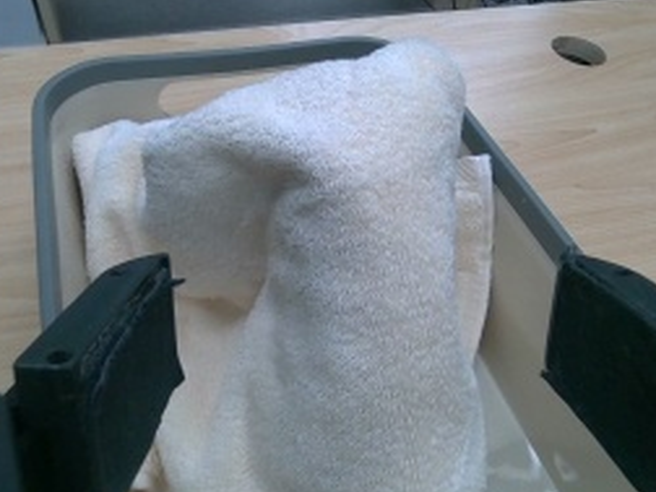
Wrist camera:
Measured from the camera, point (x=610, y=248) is 0.355 meters away.
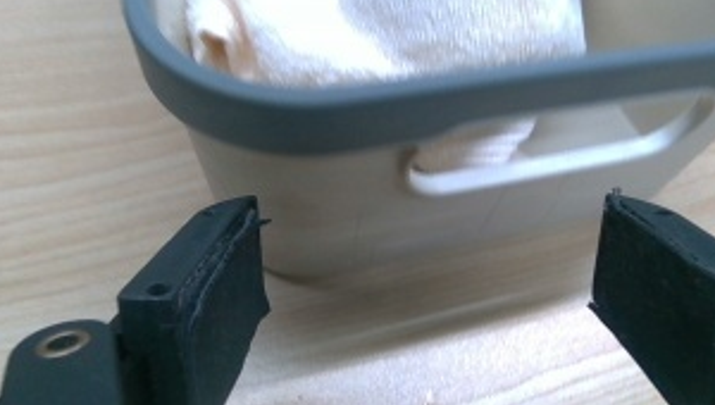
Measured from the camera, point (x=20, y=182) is 0.190 meters away.
